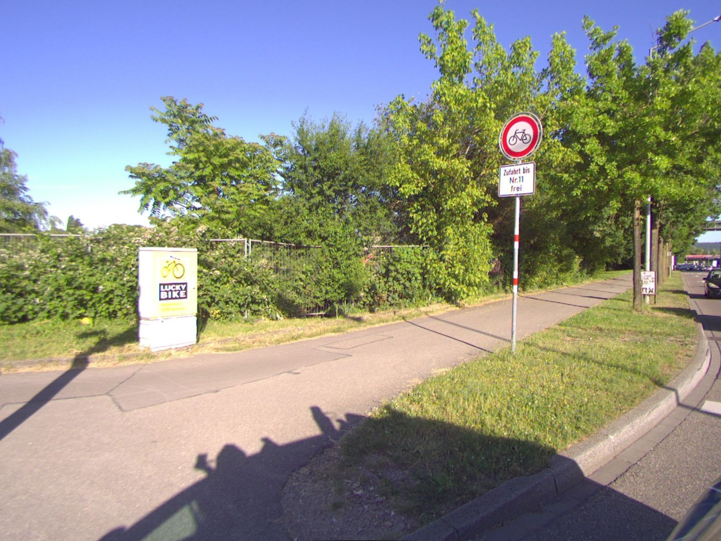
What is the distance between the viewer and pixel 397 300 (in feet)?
45.7

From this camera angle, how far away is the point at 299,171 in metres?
12.2

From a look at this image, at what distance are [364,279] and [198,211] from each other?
15.2 ft

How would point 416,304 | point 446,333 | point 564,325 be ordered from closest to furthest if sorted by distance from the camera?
point 446,333, point 564,325, point 416,304

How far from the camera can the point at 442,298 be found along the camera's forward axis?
13.9 meters

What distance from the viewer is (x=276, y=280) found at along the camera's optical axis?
1122 cm

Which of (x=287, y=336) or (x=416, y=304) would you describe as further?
(x=416, y=304)

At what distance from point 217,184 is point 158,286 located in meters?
5.64

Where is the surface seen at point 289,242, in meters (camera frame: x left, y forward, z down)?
(1.83, 11.56, -0.71)

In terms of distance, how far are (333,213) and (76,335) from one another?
6.73 meters

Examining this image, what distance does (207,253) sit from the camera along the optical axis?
33.0ft

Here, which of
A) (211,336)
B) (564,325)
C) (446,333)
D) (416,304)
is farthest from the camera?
(416,304)

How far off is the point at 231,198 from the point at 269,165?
1443 millimetres

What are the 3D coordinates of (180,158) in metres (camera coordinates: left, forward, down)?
(4.49, 11.19, -2.69)

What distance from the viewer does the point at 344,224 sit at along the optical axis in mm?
12201

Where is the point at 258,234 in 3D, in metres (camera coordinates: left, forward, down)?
(2.59, 11.42, -0.89)

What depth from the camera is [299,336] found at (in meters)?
8.15

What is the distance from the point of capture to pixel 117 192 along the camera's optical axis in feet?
36.8

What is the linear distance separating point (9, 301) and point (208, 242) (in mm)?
4085

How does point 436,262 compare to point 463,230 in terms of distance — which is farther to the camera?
point 463,230

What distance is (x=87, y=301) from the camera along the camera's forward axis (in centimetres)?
960

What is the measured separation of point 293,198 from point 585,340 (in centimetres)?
786

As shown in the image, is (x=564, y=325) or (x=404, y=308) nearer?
(x=564, y=325)
